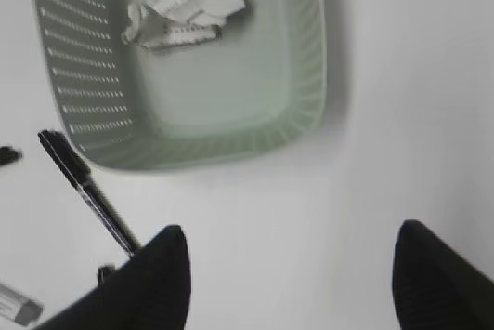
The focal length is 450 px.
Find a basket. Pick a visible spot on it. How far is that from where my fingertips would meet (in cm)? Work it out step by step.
Where the fingertips would meet: at (294, 258), depth ≈ 12.1 cm
Basket: at (234, 97), depth ≈ 33.7 cm
Forward = object depth − fingertip depth = 33.7 − 12.1 = 21.6 cm
Right of the fingertips ≈ -4.6 cm
Down from the fingertips ≈ -7.4 cm
Straight-line distance = √(forward² + right² + down²) = √(21.6² + (-4.6)² + (-7.4)²) = 23.3 cm
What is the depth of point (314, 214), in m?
0.349
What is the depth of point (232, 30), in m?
0.329
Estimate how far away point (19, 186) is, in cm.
33.8
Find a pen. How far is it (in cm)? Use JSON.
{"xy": [77, 171], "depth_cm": 33.1}
